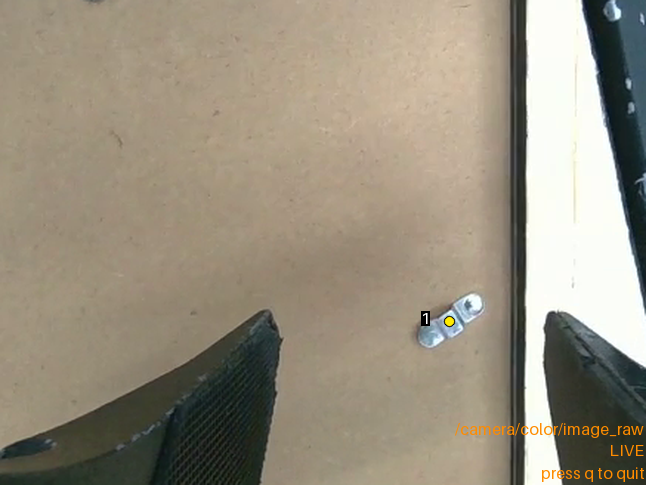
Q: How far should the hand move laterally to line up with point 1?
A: 1.2 centimetres to the right
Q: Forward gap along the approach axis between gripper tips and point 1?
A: 3.1 centimetres
